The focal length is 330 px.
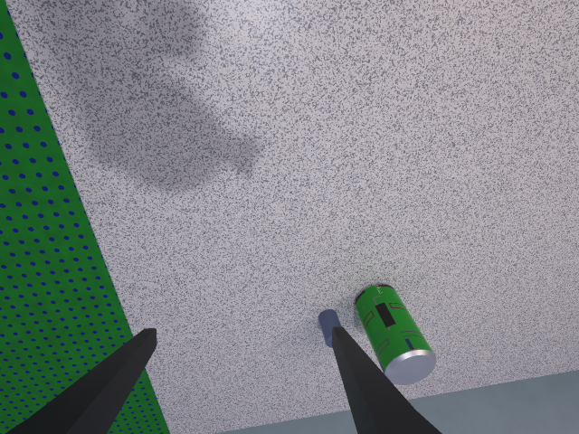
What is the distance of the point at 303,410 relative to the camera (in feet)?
2.088

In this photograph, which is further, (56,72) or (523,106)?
(523,106)

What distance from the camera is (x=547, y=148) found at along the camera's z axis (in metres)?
0.417

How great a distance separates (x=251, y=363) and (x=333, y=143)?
1.243ft

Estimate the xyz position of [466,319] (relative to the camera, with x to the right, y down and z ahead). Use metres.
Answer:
(0.303, 0.176, 0.571)

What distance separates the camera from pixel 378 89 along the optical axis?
1.130 ft

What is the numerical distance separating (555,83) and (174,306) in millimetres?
534

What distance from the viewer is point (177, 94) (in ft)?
1.039

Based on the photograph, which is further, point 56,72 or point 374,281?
point 374,281

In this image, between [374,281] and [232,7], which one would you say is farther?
[374,281]

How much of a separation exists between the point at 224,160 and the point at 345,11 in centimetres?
18.3

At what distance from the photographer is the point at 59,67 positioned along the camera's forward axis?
0.952 feet

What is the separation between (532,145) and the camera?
0.410m

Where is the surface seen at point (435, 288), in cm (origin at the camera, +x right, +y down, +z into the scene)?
(22.7, 11.2, 51.8)

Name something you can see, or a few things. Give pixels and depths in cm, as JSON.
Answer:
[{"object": "cylinder", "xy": [327, 324], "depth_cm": 48.1}, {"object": "can", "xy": [393, 335], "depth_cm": 41.2}]

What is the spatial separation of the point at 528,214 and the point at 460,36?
0.279 metres

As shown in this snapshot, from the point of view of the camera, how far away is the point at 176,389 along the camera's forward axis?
0.542 meters

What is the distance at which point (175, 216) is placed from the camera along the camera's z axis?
1.254ft
